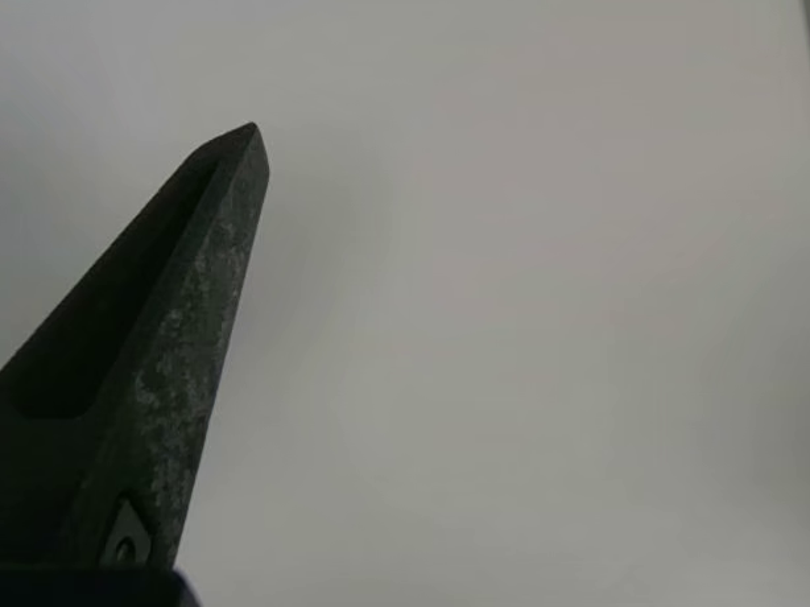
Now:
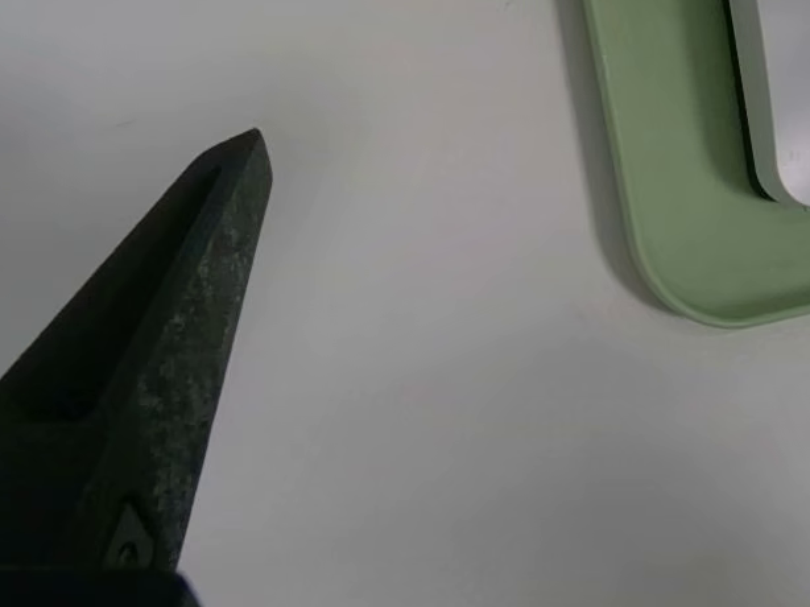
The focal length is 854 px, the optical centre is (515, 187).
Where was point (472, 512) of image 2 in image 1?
[725, 367]
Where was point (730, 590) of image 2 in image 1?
out of view
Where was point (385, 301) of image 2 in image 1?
[661, 190]
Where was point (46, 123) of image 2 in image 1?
[420, 36]
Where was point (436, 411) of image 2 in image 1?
[698, 280]
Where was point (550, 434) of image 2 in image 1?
[791, 312]
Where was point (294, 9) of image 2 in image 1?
out of view
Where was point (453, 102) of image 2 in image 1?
[718, 45]
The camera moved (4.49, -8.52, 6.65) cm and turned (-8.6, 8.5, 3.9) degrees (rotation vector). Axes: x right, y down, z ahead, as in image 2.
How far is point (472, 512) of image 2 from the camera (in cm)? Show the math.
Same point in image 1: (725, 367)
Lens distortion: small
With the camera's turn undone = (725, 367) rotated by (8.6, -8.5, -3.9) degrees = (599, 224)
Shift in y = 224 − 512 = -288 px
Pixels from centre = 224 − 187 = 37 px
Depth = (focal length × move down − pixels from centre × move ahead) / shift = (854 × (-8.52) − 37 × 6.65) / (-288) = (-7276.08 − 246.05) / (-288) = -7522.13 / (-288) = 26.1 cm
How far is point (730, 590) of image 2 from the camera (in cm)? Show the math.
Same point in image 1: out of view, so can't triangulate
Estimated depth ≈ 27.3 cm
